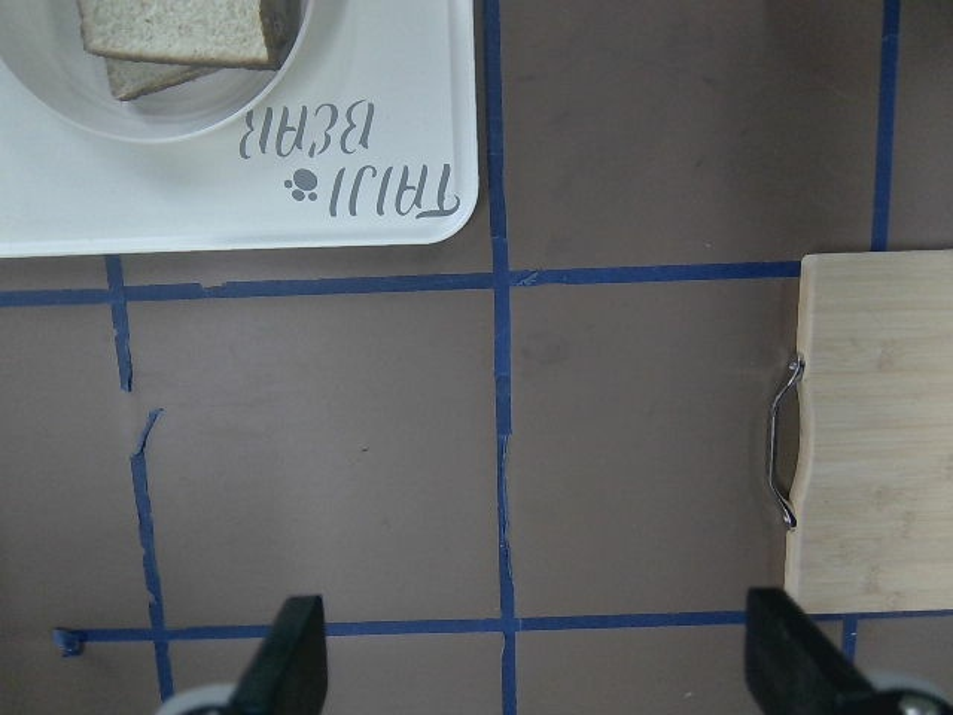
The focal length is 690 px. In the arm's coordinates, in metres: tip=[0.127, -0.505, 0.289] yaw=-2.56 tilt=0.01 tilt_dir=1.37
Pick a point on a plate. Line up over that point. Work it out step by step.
Plate: at (40, 43)
Going straight down, the gripper lands at: (502, 393)
Gap right in the picture ≈ -0.274 m
Gap up in the picture ≈ 0.221 m
Picture right, in the arm's axes = (cos(yaw), sin(yaw)) = (cos(-2.56), sin(-2.56)) = (-0.836, -0.549)
Picture up, in the arm's axes = (-sin(yaw), cos(yaw)) = (0.549, -0.836)
Move = gap right · picture right + gap up · picture up = -0.274 · (-0.836, -0.549) + 0.221 · (0.549, -0.836) = (0.350, -0.034) m
Goal = tip + move = (0.127, -0.505) + (0.350, -0.034) = (0.477, -0.539) m
Distance to move = √(0.350² + (-0.034)²) = 0.352 m
Lined up already (within 0.02 m)? 0.352 ≥ 0.02, so no
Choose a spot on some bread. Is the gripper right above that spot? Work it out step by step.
Bread: at (216, 33)
Going straight down, the gripper lands at: (502, 393)
Gap right in the picture ≈ -0.154 m
Gap up in the picture ≈ 0.211 m
Picture right, in the arm's axes = (cos(yaw), sin(yaw)) = (cos(-2.56), sin(-2.56)) = (-0.836, -0.549)
Picture up, in the arm's axes = (-sin(yaw), cos(yaw)) = (0.549, -0.836)
Move = gap right · picture right + gap up · picture up = -0.154 · (-0.836, -0.549) + 0.211 · (0.549, -0.836) = (0.245, -0.092) m
Goal = tip + move = (0.127, -0.505) + (0.245, -0.092) = (0.372, -0.597) m
Distance to move = √(0.245² + (-0.092)²) = 0.262 m
Lined up (within 0.02 m)? 0.262 ≥ 0.02, so no
